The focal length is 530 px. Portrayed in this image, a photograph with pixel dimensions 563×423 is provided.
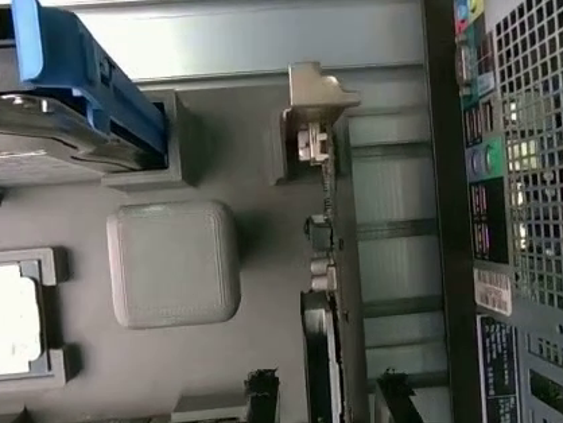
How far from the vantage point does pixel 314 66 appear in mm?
144

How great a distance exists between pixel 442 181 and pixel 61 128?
0.586ft

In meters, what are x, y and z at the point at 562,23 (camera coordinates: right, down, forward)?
(0.092, -0.062, 0.173)

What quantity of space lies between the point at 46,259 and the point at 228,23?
0.143 metres

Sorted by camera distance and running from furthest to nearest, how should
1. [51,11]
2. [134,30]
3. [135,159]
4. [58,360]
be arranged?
[134,30] > [58,360] > [135,159] > [51,11]

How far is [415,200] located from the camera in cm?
27.0

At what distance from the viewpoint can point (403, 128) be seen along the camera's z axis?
0.270m

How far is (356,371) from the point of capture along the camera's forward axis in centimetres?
26.3

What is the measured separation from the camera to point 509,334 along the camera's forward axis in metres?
0.255

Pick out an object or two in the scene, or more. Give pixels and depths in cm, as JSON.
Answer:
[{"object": "gpu", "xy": [325, 337], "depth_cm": 18.9}, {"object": "grey holder tray", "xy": [220, 175], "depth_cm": 26.1}, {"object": "blue caddy", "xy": [85, 76], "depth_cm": 11.8}]

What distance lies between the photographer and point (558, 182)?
0.581 ft

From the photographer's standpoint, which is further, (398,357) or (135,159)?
(398,357)

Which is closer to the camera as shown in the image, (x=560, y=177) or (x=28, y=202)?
(x=560, y=177)

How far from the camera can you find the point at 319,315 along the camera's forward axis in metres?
0.191

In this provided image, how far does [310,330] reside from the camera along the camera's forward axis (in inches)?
7.51

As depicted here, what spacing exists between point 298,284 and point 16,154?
143 mm

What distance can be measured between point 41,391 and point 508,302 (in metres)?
0.221

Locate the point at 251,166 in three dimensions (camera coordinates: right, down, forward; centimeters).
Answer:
(-1.5, -2.2, 26.1)
